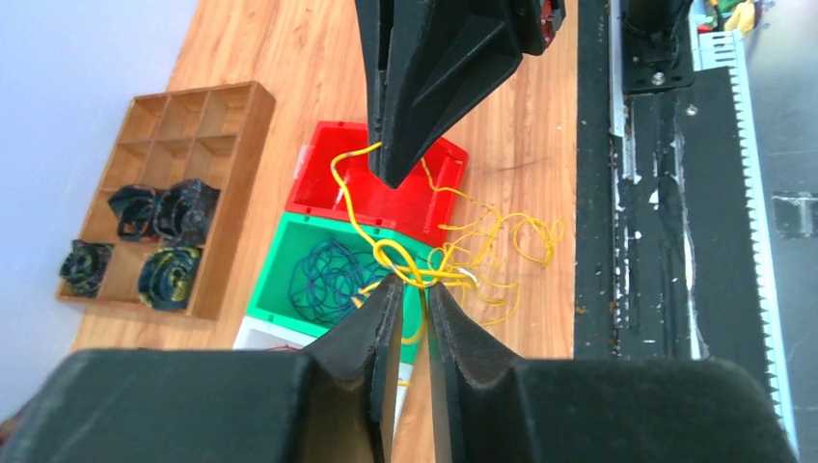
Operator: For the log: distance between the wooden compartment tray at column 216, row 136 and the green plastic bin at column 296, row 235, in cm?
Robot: About 24.6 centimetres.
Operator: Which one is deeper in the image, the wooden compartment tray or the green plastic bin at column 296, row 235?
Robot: The wooden compartment tray is more distant.
